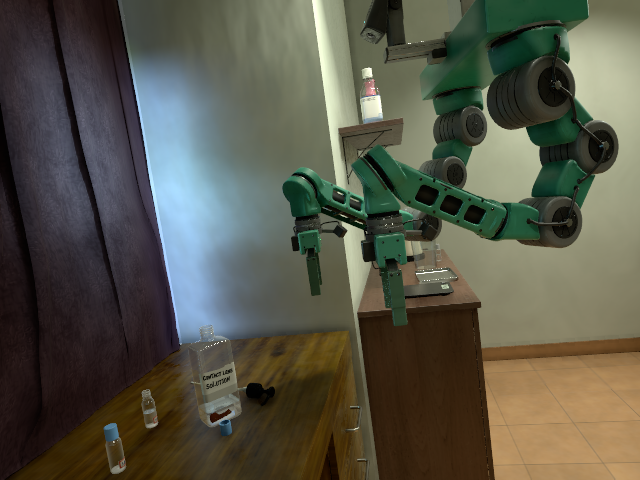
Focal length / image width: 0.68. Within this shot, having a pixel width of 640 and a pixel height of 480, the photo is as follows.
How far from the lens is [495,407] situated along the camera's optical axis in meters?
2.303

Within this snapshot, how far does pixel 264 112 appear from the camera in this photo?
1.446 m

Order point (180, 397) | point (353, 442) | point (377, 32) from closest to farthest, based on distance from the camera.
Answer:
point (377, 32), point (180, 397), point (353, 442)

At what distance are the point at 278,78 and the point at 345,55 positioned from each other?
1128mm

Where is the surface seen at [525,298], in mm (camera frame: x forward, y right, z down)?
(2793, 1306, 372)

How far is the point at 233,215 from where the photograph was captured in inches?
59.42

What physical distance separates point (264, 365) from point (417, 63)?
219.3 cm

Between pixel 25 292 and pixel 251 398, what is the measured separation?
1.816 feet

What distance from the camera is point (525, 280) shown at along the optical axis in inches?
109.41

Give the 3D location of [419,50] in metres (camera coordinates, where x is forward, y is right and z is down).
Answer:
(1.046, 0.237, -0.451)

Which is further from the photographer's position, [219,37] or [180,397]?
[219,37]

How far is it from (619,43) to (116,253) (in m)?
2.878

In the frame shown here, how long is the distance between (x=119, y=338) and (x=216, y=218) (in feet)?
1.642

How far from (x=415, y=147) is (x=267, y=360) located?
1.913 meters

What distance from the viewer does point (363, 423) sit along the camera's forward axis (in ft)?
5.004

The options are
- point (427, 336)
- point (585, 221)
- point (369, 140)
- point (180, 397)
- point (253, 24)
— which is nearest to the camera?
point (180, 397)

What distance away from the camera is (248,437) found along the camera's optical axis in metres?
0.897

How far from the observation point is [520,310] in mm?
2808

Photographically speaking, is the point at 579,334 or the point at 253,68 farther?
the point at 579,334

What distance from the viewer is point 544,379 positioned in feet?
8.293

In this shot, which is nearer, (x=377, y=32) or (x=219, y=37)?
(x=377, y=32)

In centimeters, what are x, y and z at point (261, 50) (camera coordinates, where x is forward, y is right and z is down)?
(142.2, -18.9, -61.3)

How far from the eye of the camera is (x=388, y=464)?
5.291ft
